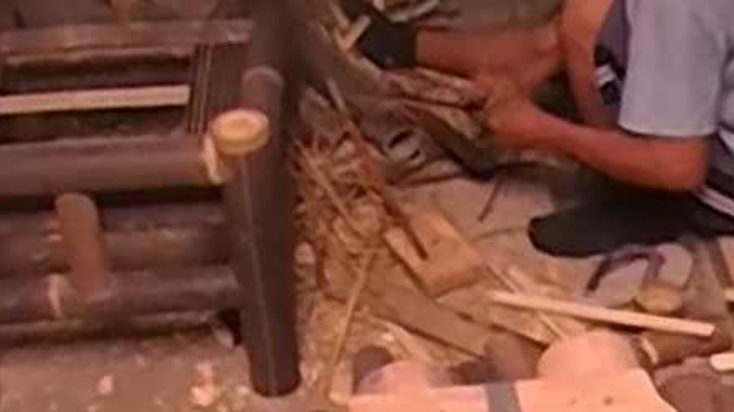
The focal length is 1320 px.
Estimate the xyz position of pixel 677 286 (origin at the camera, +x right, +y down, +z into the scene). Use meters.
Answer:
(0.512, 0.133, 2.182)

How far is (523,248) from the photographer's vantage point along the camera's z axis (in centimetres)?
237.2

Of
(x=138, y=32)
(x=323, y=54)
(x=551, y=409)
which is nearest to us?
(x=551, y=409)

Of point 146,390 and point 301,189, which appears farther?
point 301,189

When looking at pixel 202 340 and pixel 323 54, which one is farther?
pixel 323 54

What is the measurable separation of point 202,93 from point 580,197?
28.10 inches

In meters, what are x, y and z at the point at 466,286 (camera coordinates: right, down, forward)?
(0.166, 0.135, 2.215)

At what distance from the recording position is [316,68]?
2.61m

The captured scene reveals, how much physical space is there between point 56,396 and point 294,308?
406mm

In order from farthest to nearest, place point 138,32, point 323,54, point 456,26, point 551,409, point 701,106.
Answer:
point 456,26 > point 323,54 > point 138,32 > point 701,106 > point 551,409

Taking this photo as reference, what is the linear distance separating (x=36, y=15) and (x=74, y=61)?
193 mm

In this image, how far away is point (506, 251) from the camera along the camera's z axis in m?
2.32

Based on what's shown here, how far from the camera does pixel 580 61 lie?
6.887ft

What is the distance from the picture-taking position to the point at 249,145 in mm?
1789

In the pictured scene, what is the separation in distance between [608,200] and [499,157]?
0.748ft

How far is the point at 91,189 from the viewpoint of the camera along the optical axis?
71.02 inches

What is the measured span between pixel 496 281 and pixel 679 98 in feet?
1.55

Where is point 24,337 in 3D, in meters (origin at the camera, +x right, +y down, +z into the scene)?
(-0.527, 0.202, 2.025)

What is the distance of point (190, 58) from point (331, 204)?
371 millimetres

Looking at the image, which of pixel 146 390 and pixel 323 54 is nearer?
pixel 146 390

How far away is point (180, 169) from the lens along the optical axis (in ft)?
5.89

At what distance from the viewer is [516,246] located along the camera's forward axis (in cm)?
237.5

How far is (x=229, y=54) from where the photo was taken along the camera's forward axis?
229.1 cm
